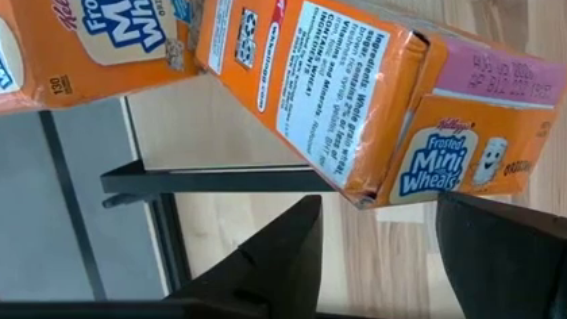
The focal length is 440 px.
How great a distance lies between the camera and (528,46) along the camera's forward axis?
0.30 meters

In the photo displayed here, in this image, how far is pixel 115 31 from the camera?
16.4 centimetres

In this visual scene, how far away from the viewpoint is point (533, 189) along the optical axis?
331 mm

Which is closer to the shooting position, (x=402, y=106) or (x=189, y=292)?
(x=189, y=292)

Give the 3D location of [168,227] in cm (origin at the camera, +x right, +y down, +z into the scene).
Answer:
(-11.8, 7.0, 47.7)

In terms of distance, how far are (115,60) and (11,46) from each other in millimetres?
33

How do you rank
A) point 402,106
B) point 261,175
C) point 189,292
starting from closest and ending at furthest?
point 189,292 < point 402,106 < point 261,175

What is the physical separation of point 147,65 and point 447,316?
1.145 feet

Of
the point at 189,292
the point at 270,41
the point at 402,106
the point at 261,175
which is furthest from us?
the point at 261,175

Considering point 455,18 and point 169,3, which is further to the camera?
point 455,18

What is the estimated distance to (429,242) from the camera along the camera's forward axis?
38.1 centimetres

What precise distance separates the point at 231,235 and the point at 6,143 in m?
1.82

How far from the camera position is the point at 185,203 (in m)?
0.48

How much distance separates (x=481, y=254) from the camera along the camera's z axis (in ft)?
0.25

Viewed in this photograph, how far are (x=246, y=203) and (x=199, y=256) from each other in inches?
3.62

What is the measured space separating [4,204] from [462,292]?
230.4 cm

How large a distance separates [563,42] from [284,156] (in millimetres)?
224

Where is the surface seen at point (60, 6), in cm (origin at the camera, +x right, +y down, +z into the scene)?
(-7.1, -4.9, 14.7)

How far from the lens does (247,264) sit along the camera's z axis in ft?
0.23

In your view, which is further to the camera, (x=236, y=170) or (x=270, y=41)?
(x=236, y=170)

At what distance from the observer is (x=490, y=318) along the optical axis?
2.90 inches

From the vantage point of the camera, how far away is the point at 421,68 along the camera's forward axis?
0.10m

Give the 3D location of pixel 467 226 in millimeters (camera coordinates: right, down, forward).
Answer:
(36, 13, 82)
